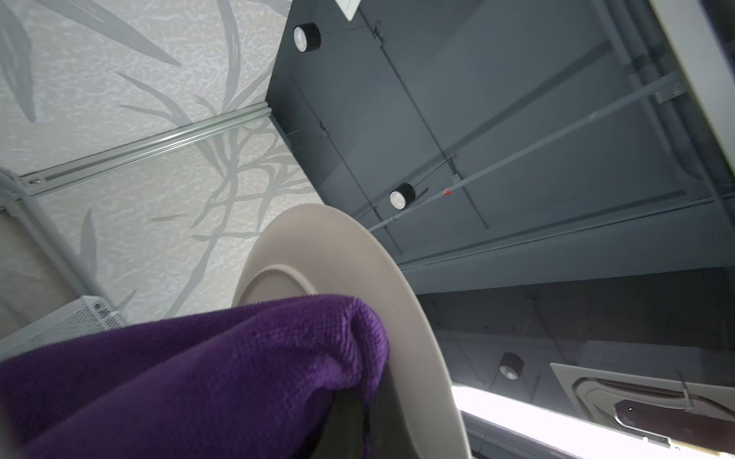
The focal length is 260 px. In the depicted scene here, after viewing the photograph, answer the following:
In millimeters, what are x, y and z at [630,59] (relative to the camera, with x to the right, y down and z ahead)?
(1308, -782, 1270)

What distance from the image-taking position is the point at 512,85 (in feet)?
6.433

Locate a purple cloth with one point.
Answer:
[198,378]

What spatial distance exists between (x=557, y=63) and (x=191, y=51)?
2.142 metres

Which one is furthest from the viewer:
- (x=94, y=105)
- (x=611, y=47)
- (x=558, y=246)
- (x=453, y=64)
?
(x=453, y=64)

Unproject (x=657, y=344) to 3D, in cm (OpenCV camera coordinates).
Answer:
(210.1, 78.1, 184.8)

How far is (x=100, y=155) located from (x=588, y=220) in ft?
8.134

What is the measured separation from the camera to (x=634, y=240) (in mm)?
1573

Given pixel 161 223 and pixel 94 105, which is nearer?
pixel 94 105

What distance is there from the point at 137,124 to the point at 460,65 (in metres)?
2.321

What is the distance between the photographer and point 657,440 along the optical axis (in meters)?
0.437

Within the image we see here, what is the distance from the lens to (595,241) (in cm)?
172.9

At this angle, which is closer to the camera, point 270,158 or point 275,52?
point 275,52

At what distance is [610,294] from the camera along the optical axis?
80.39 inches

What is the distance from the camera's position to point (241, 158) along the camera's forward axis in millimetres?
751

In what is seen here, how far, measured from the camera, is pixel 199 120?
678 millimetres

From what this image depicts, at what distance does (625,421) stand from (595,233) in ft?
5.566

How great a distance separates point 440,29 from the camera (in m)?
2.148
